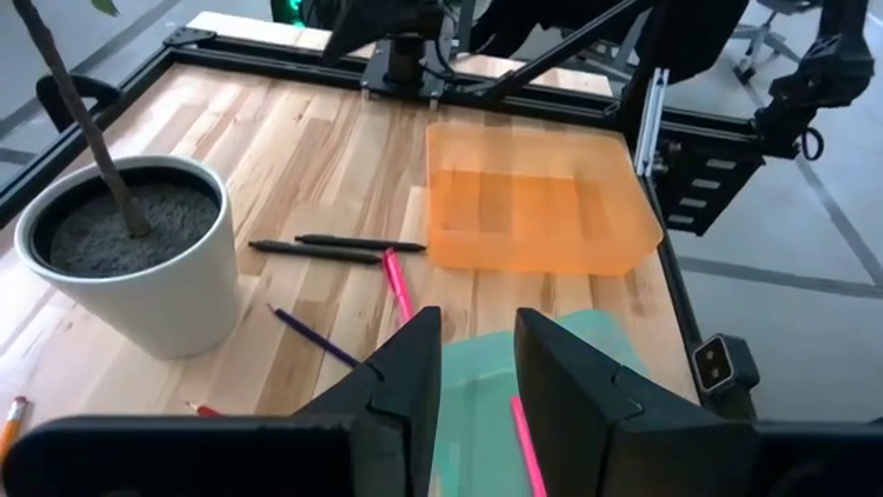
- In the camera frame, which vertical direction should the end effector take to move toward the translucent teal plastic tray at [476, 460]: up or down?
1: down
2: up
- 1: down
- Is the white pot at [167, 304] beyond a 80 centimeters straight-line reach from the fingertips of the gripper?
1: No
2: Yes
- 1: No
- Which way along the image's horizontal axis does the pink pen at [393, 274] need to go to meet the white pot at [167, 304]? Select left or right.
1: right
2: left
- 2: left
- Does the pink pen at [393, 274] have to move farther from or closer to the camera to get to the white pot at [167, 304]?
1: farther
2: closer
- 2: closer
